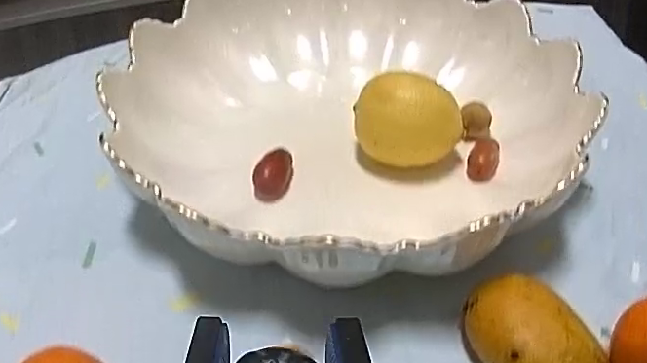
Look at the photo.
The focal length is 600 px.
Of the bumpy lemon at pixel [405, 117] and the shiny white bowl at pixel [259, 68], the one farther from the camera is the shiny white bowl.
The width of the bumpy lemon at pixel [405, 117] is 6.0 centimeters.
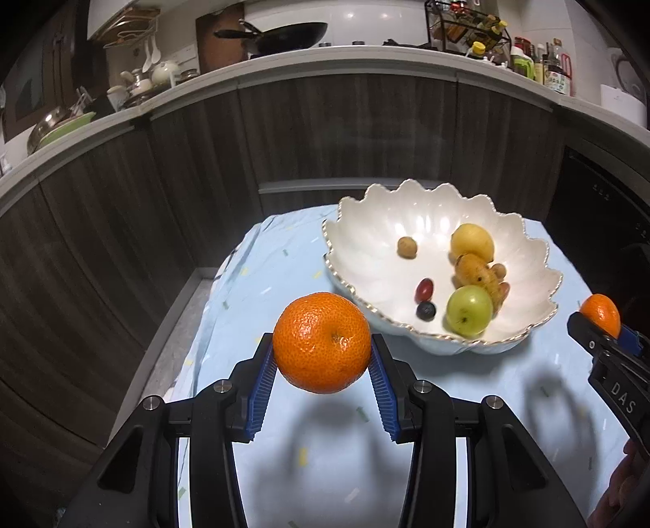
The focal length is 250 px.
Of the orange at pixel [321, 334] and the green fruit at pixel [468, 314], the one farther from the camera is the green fruit.
The width of the orange at pixel [321, 334] is 4.1 centimeters.
